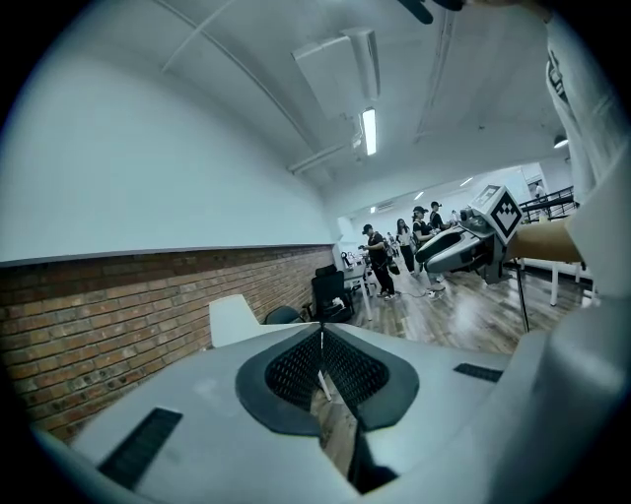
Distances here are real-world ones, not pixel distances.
The vector from pixel (x=402, y=304) to pixel (x=420, y=186) has a length of 9.2 feet.
The segment joining pixel (x=230, y=210) and pixel (x=344, y=183) has a length of 10.9 feet.
The z-distance from the camera to pixel (x=402, y=304) is 7.4 feet.
